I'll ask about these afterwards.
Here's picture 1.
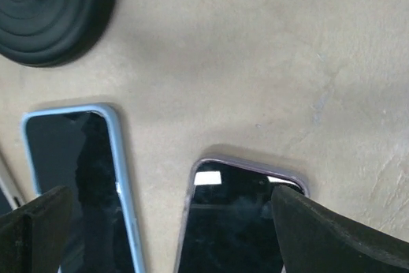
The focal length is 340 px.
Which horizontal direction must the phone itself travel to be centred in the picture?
Right
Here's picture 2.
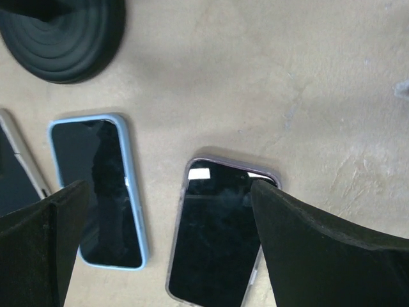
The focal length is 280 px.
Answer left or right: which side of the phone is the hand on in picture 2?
Right
